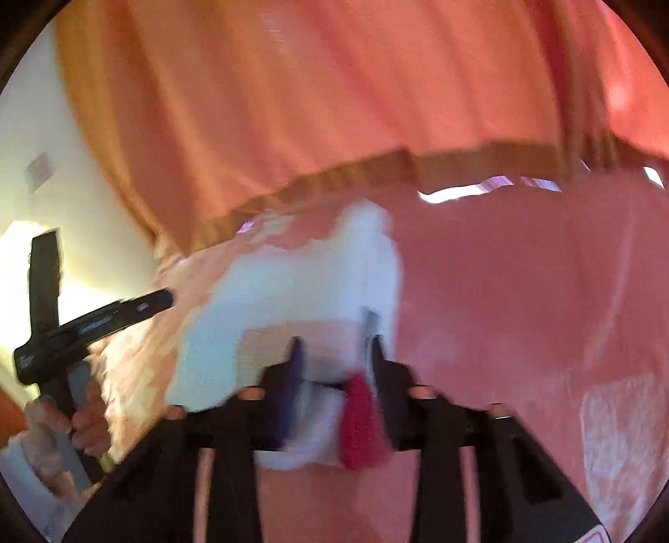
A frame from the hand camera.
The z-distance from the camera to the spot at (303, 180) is 0.493m.
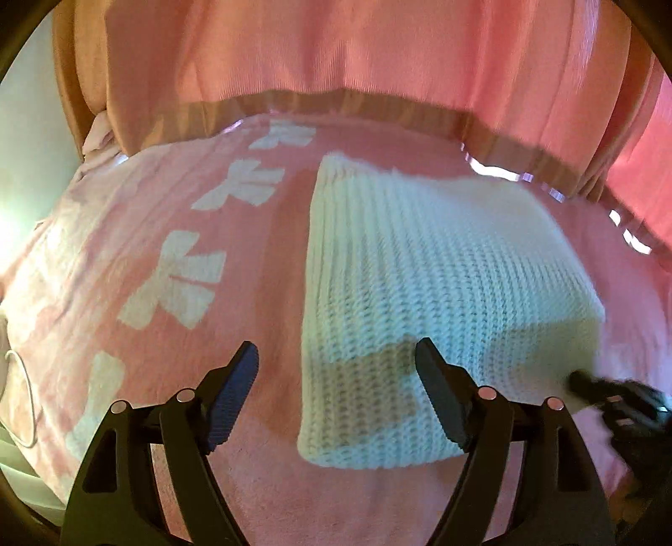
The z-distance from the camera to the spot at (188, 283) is 0.204m.
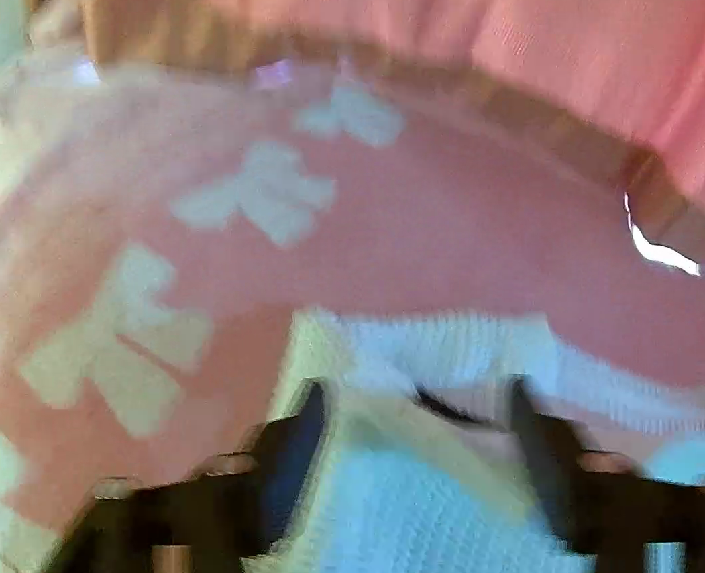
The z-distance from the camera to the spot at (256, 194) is 0.293m.
